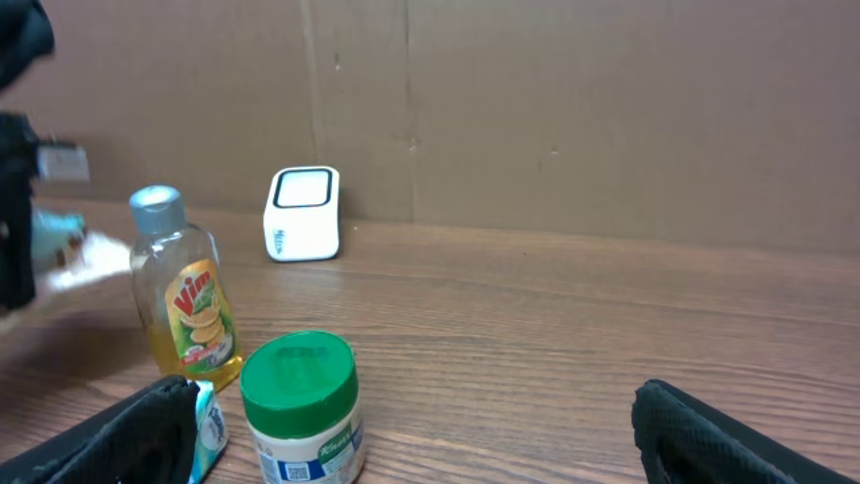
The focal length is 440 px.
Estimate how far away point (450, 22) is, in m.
0.533
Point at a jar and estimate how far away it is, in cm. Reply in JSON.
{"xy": [300, 377], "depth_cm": 24.7}
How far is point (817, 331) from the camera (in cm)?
40.3
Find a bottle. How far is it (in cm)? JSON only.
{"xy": [183, 307], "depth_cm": 30.9}
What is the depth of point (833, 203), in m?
0.516
